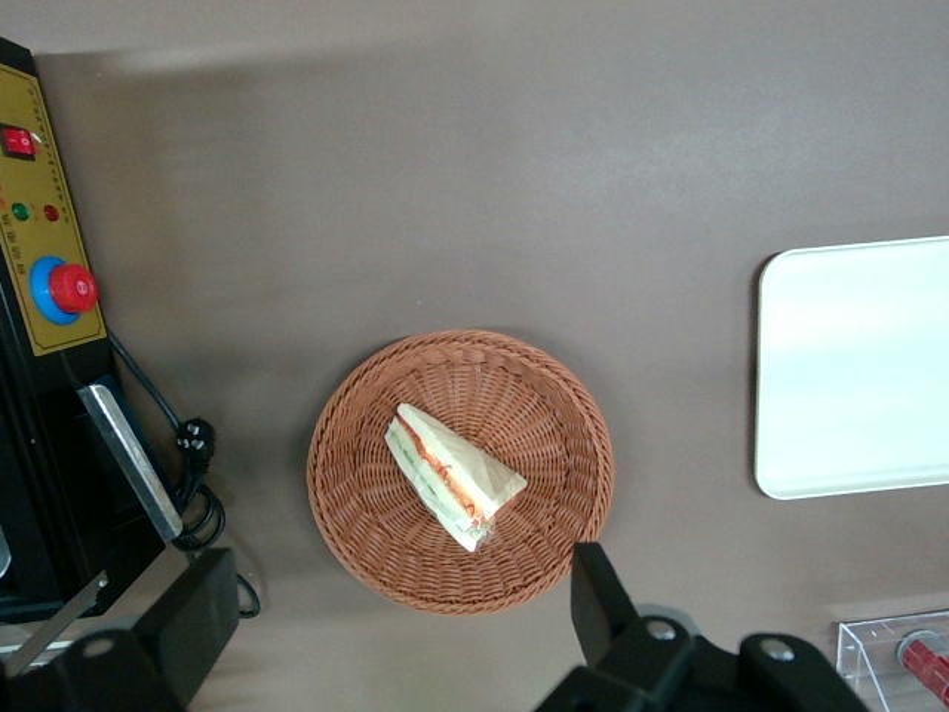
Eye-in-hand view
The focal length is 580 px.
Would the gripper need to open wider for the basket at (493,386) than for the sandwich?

Yes

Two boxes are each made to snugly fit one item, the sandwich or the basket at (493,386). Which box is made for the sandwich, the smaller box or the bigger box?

The smaller box

